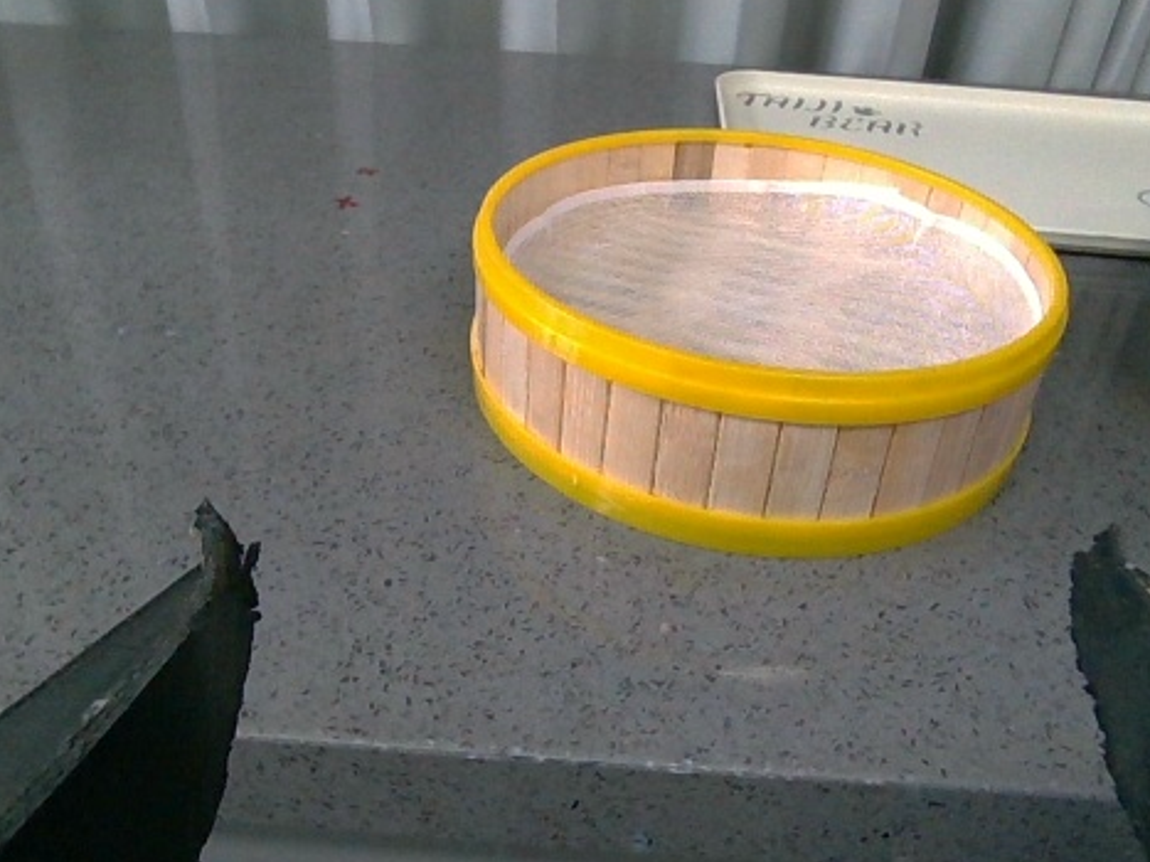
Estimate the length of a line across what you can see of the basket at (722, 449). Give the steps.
Real size ≈ 18.8 cm
Opposite edges: (476, 318), (1042, 369)
Apparent size = sqrt((1042 - 476)^2 + (369 - 318)^2) = 568 px
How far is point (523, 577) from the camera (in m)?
0.300
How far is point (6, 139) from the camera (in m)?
0.598
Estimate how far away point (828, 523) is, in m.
0.306
